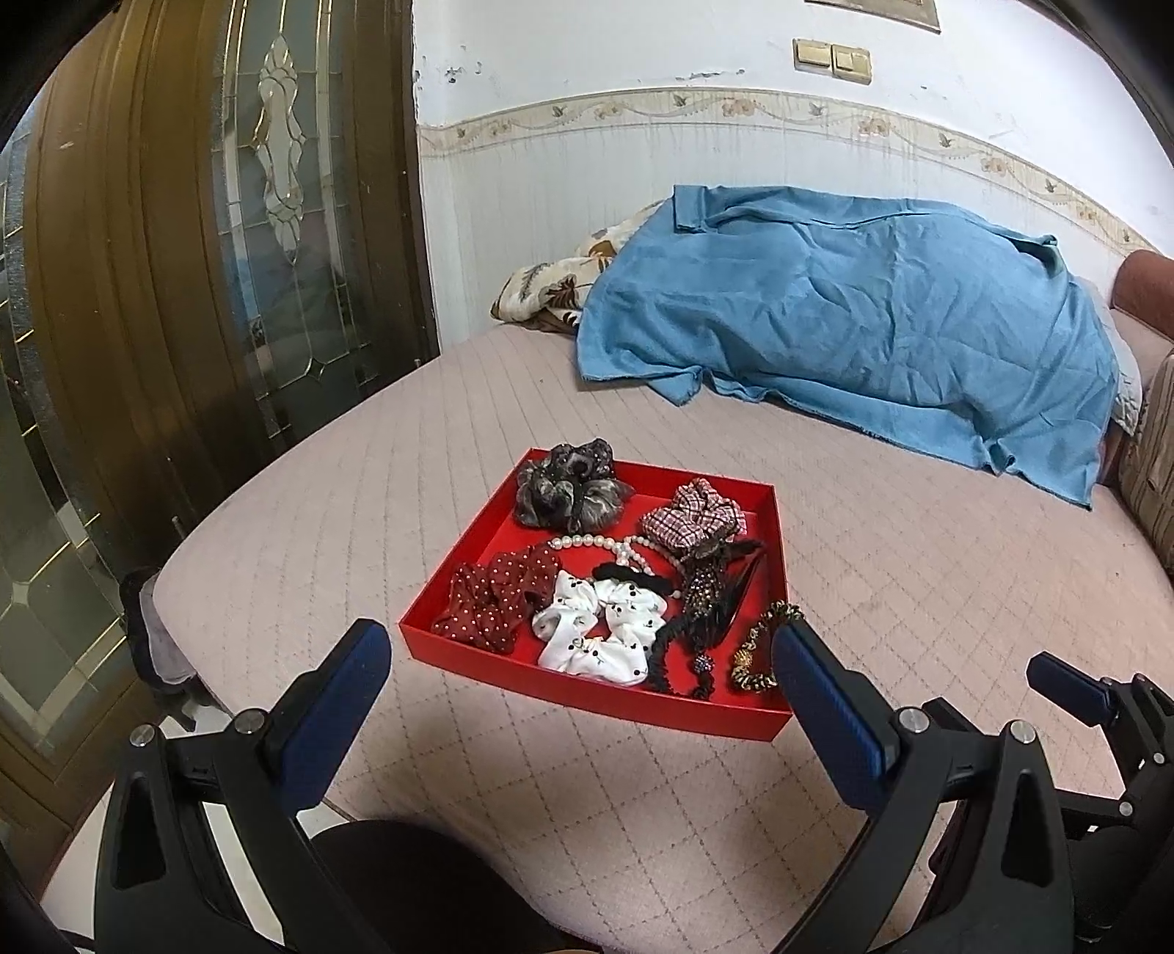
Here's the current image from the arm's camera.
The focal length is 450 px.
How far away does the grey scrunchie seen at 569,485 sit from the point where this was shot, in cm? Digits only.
36.7
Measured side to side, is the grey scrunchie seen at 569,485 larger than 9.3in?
No
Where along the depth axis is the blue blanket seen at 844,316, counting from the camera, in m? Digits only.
0.535
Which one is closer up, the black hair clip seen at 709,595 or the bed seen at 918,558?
black hair clip
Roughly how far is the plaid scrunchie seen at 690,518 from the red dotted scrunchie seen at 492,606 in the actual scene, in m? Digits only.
0.172
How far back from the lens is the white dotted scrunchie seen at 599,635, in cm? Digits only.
27.6
